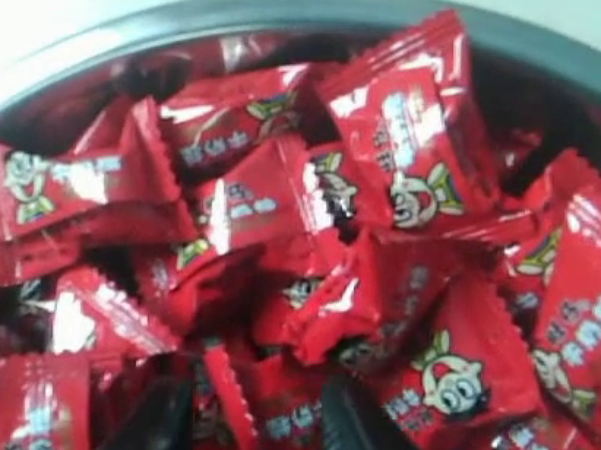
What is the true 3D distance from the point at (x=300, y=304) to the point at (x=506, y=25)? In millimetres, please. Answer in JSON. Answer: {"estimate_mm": 64}
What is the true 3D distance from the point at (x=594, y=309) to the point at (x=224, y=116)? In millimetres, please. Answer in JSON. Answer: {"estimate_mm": 76}
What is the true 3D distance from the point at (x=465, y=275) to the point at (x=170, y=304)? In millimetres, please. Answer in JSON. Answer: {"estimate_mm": 59}
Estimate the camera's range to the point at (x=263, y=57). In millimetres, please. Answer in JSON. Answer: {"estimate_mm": 145}
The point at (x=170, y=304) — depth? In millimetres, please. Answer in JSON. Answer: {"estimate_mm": 148}
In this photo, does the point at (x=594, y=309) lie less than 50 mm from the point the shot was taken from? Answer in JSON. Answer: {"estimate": false}
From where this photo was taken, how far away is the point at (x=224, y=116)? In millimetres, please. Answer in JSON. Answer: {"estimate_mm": 143}
